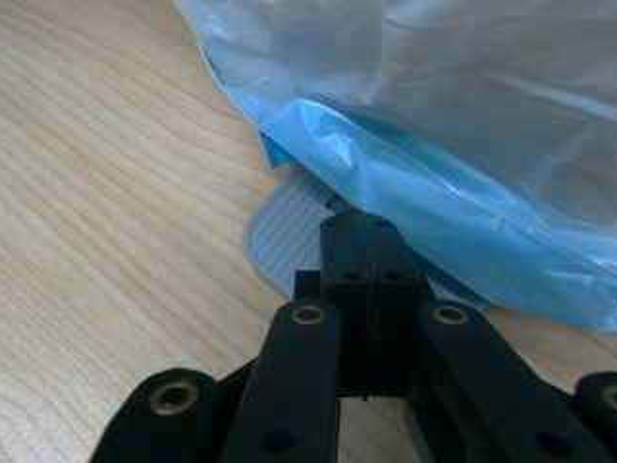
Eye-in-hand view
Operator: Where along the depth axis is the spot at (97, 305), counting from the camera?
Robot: about 123 millimeters
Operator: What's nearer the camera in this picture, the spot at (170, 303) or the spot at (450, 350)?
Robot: the spot at (450, 350)
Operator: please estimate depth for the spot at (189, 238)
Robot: about 135 millimeters
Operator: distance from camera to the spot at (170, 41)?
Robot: about 195 millimeters
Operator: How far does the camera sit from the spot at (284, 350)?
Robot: about 63 millimeters
